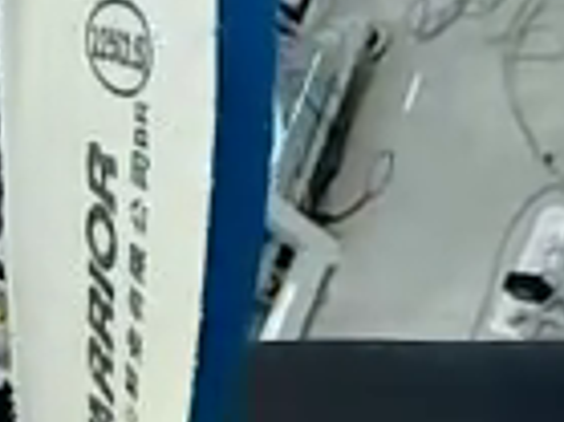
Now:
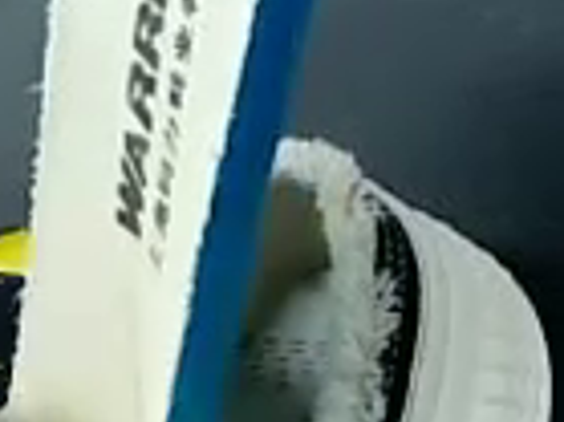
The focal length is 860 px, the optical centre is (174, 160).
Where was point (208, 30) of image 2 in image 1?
moved
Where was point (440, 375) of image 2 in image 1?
out of view
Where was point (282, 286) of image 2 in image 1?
out of view
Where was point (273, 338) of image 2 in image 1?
out of view
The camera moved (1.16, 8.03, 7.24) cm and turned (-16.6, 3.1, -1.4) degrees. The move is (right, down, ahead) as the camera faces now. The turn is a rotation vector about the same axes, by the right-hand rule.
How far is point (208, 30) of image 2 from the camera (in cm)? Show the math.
Match in image 1: it moved, so can't triangulate
Estimated depth ≈ 9.4 cm
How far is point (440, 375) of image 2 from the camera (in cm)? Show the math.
Match in image 1: out of view, so can't triangulate
Estimated depth ≈ 12.1 cm
